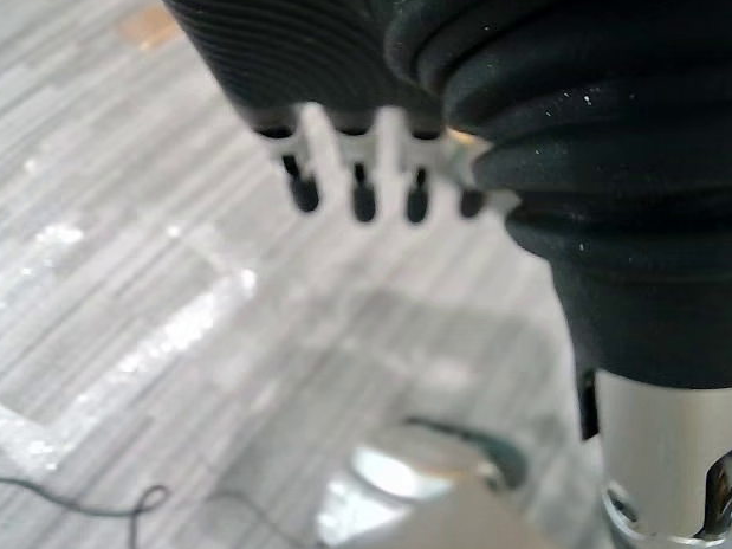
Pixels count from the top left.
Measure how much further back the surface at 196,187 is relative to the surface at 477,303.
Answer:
Approx. 8.4 cm.
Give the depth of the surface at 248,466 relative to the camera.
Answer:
Approx. 44.9 cm.
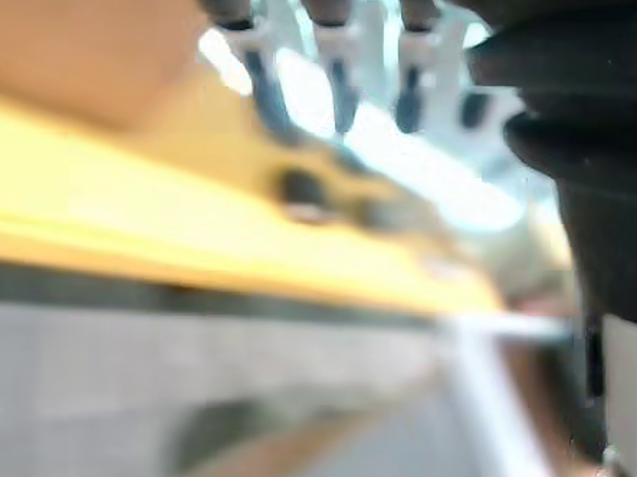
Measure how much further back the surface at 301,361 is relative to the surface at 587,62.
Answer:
Approx. 83.0 cm.
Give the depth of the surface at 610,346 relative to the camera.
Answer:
Approx. 13.2 cm.
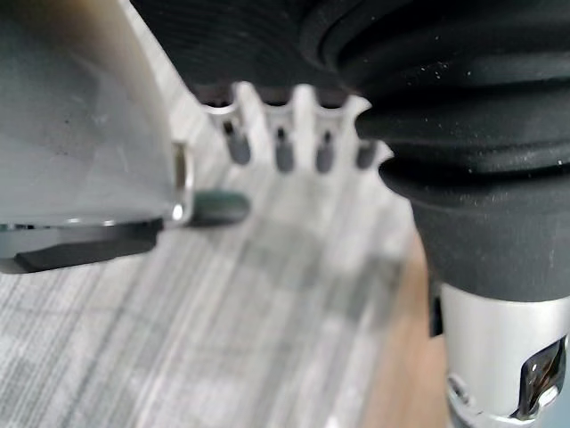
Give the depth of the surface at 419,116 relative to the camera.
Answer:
Approx. 5.8 cm.
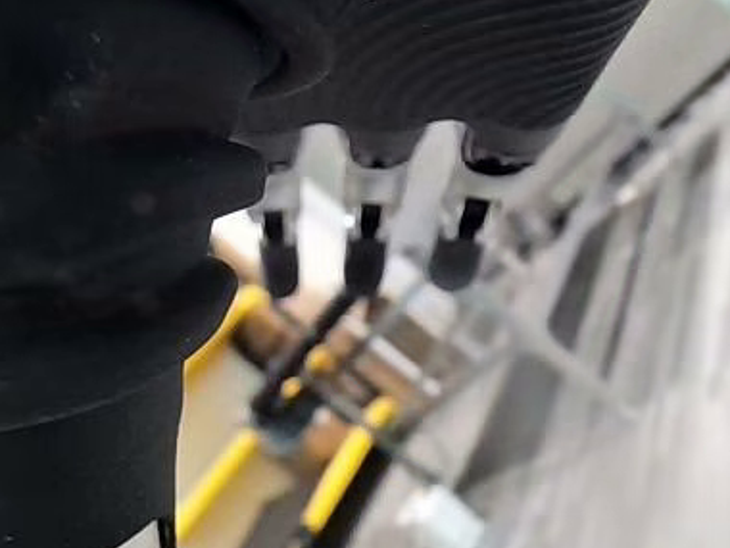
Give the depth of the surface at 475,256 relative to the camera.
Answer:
Approx. 16.6 cm.
